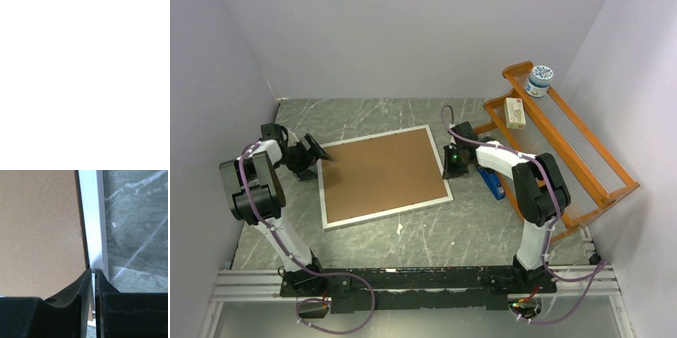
- the board at (14,226) left or right of hand: left
- the board at (14,226) distance along gripper axis: 49mm
